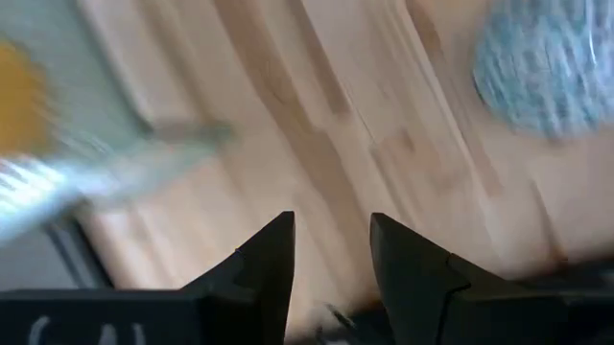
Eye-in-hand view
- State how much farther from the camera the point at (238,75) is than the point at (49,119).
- 123 mm
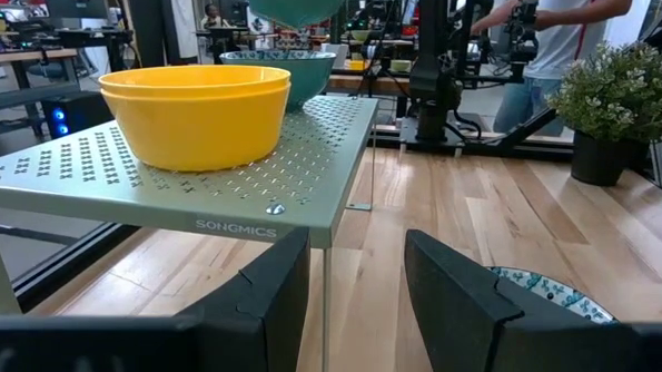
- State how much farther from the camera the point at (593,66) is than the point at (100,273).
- 250 mm
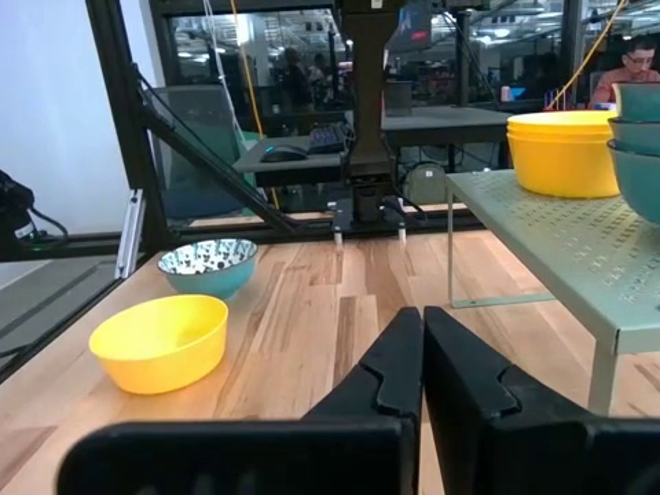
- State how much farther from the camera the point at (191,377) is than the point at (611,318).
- 242 mm
